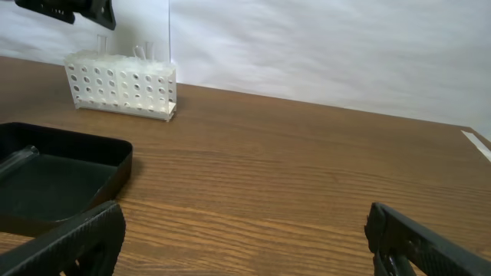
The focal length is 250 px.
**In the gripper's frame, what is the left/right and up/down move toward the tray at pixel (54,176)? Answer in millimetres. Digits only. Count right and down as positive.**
-247, 118

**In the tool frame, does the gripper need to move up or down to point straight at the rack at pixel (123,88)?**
down

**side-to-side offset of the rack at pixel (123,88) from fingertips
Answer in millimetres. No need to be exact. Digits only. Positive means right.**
-222

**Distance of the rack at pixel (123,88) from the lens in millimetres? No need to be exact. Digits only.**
446

